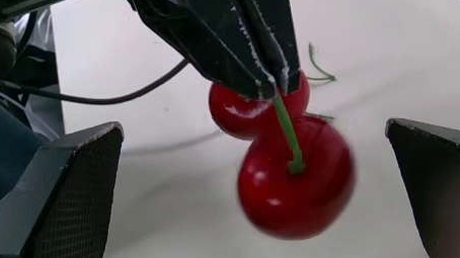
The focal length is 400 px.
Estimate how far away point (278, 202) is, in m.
0.095
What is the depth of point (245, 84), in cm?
8.0
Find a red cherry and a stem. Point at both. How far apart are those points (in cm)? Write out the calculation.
Red cherry: pixel (291, 206), depth ~ 9.4 cm
Stem: pixel (297, 166), depth ~ 9.5 cm
Gap across the image ~ 1.0 cm
Depth gap = 9.5 - 9.4 = 0.1 cm
Straight-line distance = sqrt(gap across the image**2 + depth gap**2) = sqrt(1.0**2 + 0.1**2) = 1.0 cm
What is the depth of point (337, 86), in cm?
33.1
